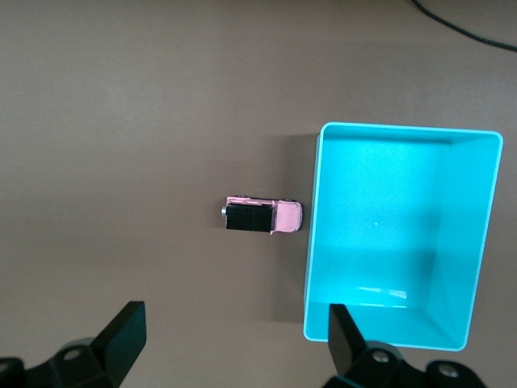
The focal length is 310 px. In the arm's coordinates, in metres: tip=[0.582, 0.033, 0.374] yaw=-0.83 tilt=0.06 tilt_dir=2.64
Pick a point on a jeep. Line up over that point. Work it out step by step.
Jeep: at (262, 217)
Where the gripper would land: (262, 207)
Offset right in the image ≈ 0.000 m
Offset up in the image ≈ -0.015 m
Image right, in the arm's axes = (cos(yaw), sin(yaw)) = (cos(-0.83), sin(-0.83)) = (0.675, -0.738)
Image up, in the arm's axes = (-sin(yaw), cos(yaw)) = (0.738, 0.675)
Move = offset right × image right + offset up × image up = 0.000 × (0.675, -0.738) + (-0.015) × (0.738, 0.675) = (-0.011, -0.010) m
Target = tip + move = (0.582, 0.033) + (-0.011, -0.010) = (0.571, 0.023) m
Length of the move = √((-0.011)² + (-0.010)²) = 0.015 m
Lined up already (within 0.02 m)? 0.015 < 0.02, so yes
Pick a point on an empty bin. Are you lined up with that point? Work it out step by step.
Empty bin: at (388, 234)
Where the gripper would land: (262, 207)
Offset right in the image ≈ 0.200 m
Offset up in the image ≈ -0.050 m
Image right, in the arm's axes = (cos(yaw), sin(yaw)) = (cos(-0.83), sin(-0.83)) = (0.675, -0.738)
Image up, in the arm's axes = (-sin(yaw), cos(yaw)) = (0.738, 0.675)
Move = offset right × image right + offset up × image up = 0.200 × (0.675, -0.738) + (-0.050) × (0.738, 0.675) = (0.098, -0.181) m
Target = tip + move = (0.582, 0.033) + (0.098, -0.181) = (0.680, -0.148) m
Length of the move = √(0.098² + (-0.181)²) = 0.206 m
Lined up (within 0.02 m)? 0.206 ≥ 0.02, so no
